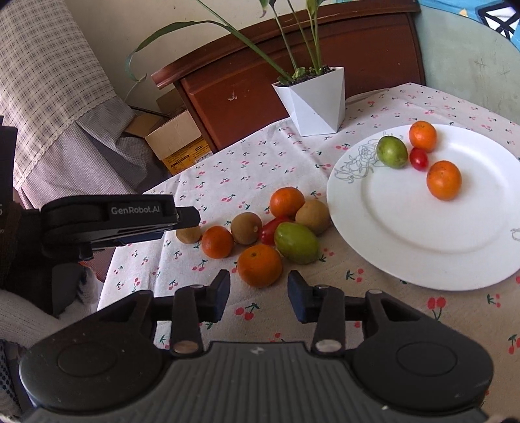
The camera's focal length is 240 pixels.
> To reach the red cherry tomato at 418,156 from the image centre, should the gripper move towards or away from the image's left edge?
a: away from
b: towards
a
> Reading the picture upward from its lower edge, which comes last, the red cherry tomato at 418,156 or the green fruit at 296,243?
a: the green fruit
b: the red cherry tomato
b
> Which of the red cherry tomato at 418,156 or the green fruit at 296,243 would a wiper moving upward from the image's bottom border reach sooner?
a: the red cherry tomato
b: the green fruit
b
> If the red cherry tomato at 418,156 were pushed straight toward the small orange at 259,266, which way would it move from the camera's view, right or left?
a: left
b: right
a
